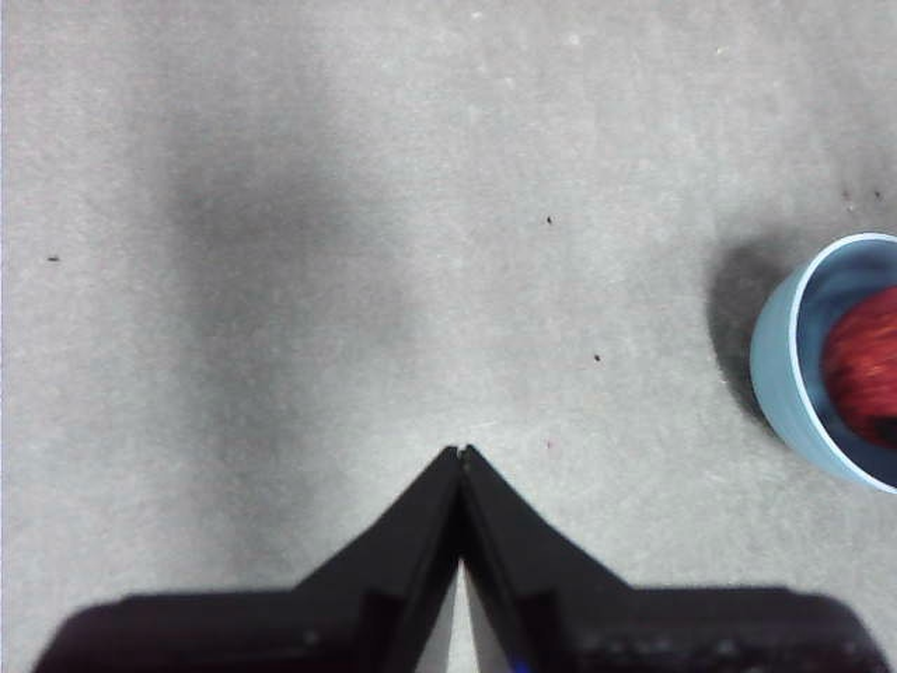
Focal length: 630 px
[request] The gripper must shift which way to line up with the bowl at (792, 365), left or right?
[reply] right
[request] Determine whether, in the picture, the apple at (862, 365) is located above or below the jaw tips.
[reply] above
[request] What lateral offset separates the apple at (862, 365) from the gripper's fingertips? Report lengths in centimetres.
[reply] right by 18.8 centimetres
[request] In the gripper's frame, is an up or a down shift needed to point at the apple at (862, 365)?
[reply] down
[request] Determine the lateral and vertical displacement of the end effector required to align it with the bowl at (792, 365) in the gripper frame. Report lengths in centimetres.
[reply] right by 13.9 centimetres, down by 3.4 centimetres
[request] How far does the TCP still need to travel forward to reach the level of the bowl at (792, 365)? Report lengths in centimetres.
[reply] 14.3 centimetres
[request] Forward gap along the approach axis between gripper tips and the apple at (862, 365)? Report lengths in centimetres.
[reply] 17.2 centimetres
